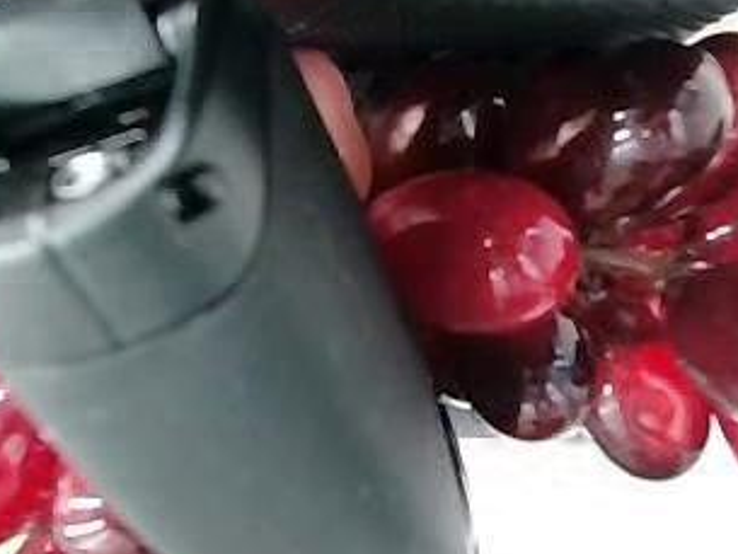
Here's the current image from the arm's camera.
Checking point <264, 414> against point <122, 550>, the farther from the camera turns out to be point <122, 550>.
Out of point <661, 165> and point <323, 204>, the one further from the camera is point <661, 165>.
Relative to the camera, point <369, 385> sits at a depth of 7 centimeters.
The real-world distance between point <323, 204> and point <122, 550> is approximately 6 centimeters.
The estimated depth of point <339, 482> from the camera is 7 centimeters.
